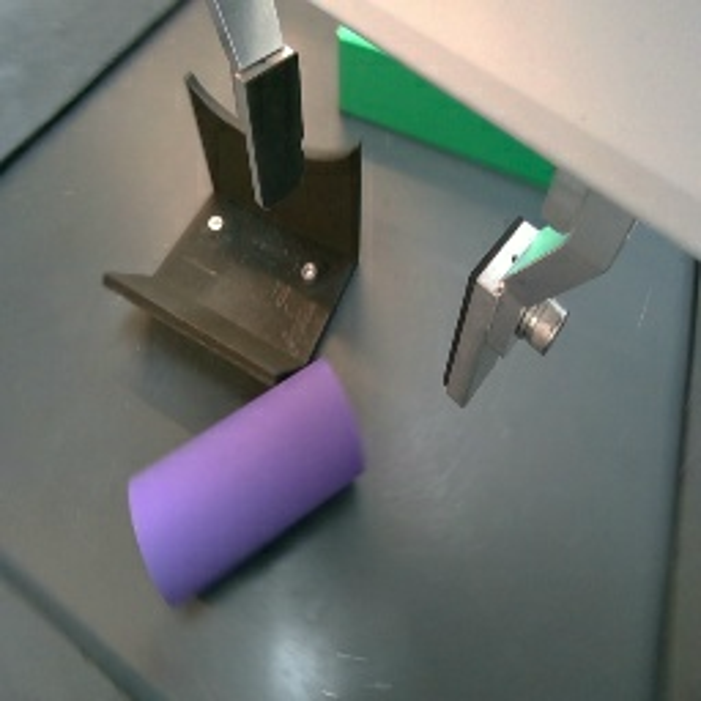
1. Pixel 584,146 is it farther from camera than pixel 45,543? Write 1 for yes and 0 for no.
0
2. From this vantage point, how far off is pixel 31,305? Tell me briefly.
Somewhere near 11.3 inches.
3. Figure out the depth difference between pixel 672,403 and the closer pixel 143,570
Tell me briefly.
It's 1.3 inches deeper.
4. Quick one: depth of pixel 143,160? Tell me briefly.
Estimated at 13.6 inches.
